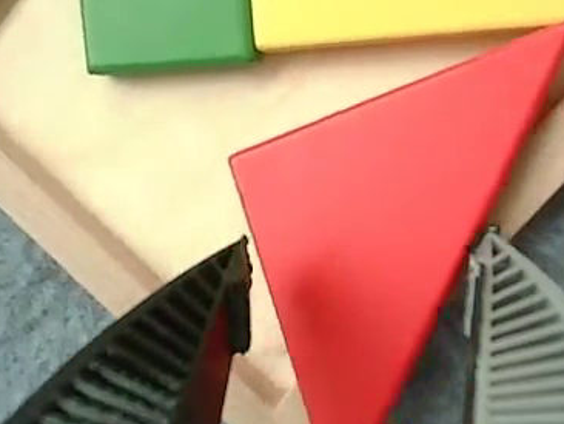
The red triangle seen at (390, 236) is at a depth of 126 mm.
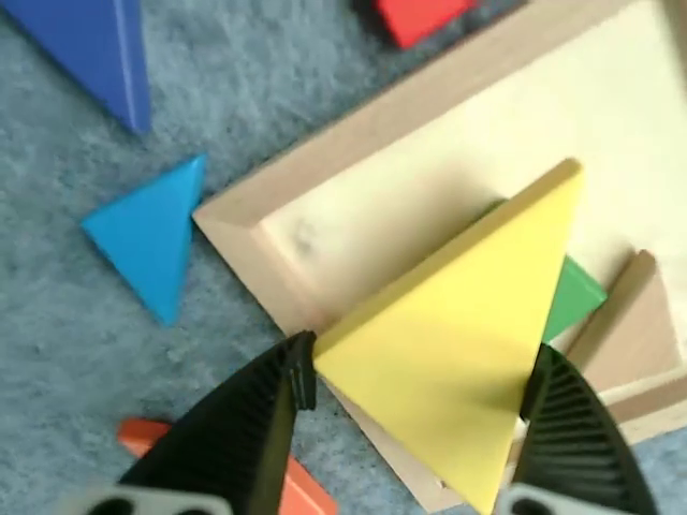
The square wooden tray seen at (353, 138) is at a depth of 104 mm.
